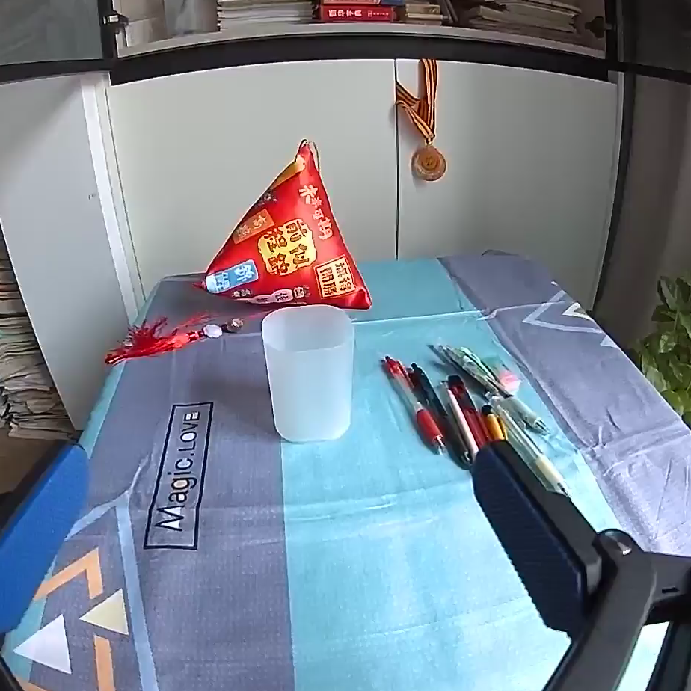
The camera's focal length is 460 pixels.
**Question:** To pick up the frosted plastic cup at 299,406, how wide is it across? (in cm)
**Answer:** Approximately 6.5 cm.

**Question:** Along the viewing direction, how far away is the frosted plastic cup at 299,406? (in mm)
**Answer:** About 356 mm from the camera.

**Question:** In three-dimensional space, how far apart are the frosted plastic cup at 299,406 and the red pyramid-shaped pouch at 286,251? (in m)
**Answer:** It comes to 0.211 m.

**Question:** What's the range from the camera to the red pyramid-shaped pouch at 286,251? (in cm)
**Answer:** Roughly 51.2 cm.

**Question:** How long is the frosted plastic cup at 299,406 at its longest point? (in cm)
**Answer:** Approximately 11.3 cm.

